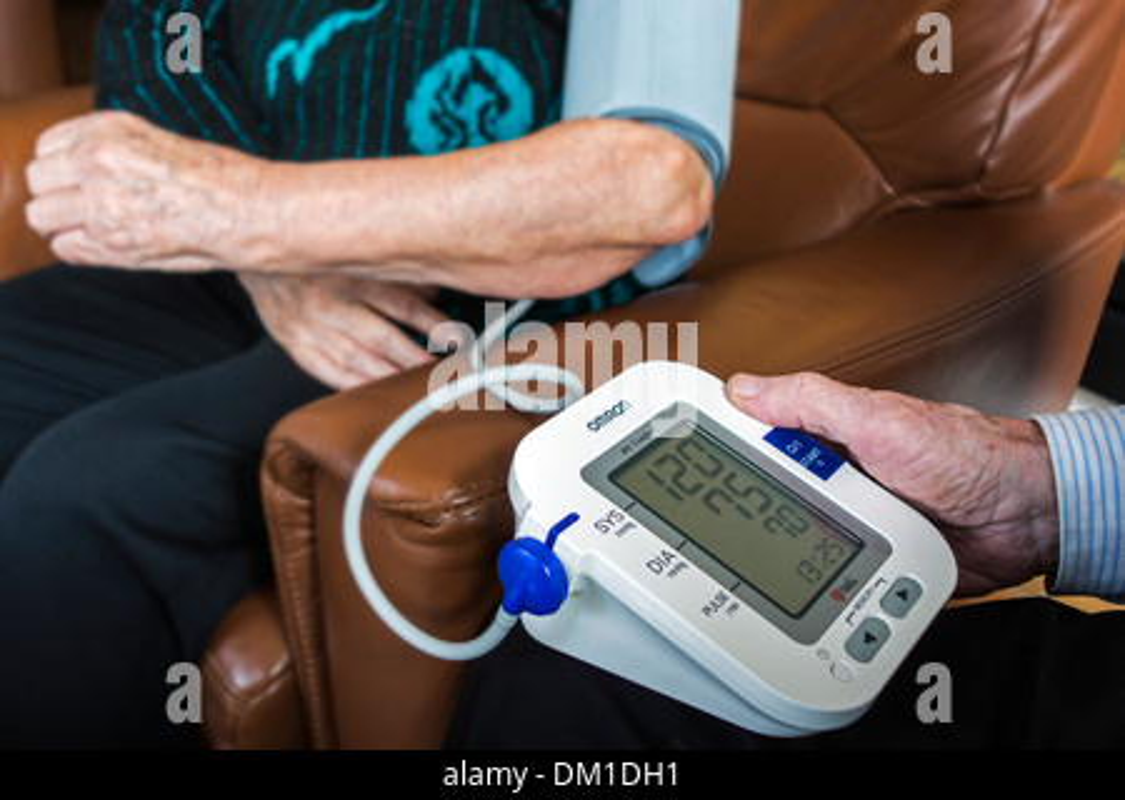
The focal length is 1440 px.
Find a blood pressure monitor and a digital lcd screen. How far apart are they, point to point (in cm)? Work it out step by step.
Blood pressure monitor: at (726, 553), depth ≈ 48.6 cm
Digital lcd screen: at (738, 516), depth ≈ 49.9 cm
Offset in the image plane ≈ 1.3 cm
Depth offset = 49.9 - 48.6 = 1.3 cm
Distance = sqrt(offset in the image plane^2 + depth offset^2) = sqrt(1.3^2 + 1.3^2) = 1.8 cm
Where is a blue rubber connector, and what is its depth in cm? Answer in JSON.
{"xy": [531, 578], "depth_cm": 45.8}
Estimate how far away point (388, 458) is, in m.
0.516
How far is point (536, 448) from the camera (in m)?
0.492
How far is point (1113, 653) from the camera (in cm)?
48.4
